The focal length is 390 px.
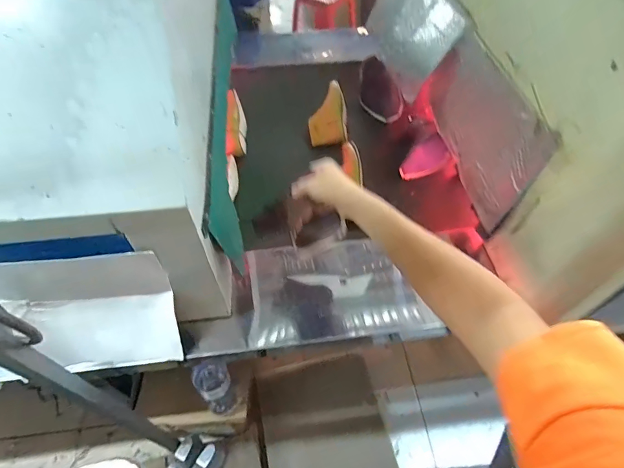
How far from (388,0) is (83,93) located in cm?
110.6

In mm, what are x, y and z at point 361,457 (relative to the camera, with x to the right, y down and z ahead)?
(164, 733, 1285)

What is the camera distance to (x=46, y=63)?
0.480 metres

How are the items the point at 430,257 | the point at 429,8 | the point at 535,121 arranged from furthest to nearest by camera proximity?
the point at 429,8 → the point at 535,121 → the point at 430,257

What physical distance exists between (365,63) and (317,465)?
127.5 centimetres

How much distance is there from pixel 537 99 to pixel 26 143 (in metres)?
0.784

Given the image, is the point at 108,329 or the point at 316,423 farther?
the point at 316,423

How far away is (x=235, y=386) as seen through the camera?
114.5 cm

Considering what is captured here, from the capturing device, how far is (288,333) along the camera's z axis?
3.295 ft

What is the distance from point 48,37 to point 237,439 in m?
1.183

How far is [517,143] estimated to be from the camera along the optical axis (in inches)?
29.38

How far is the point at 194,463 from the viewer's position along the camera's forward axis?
115.6 cm

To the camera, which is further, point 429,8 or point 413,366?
point 413,366

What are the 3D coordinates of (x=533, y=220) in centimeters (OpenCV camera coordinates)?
(41.9, -2.5, 73.8)

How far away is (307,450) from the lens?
50.27 inches

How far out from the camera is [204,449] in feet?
3.875

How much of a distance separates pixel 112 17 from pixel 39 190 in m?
0.234

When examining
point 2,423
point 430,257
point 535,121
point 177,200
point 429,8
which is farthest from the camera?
point 2,423

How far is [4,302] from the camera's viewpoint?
0.635 meters

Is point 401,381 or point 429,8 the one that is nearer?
point 429,8

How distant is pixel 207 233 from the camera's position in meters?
0.619

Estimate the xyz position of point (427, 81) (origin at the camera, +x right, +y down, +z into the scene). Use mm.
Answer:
(303, -397, 1024)

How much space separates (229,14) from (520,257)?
109.3 cm
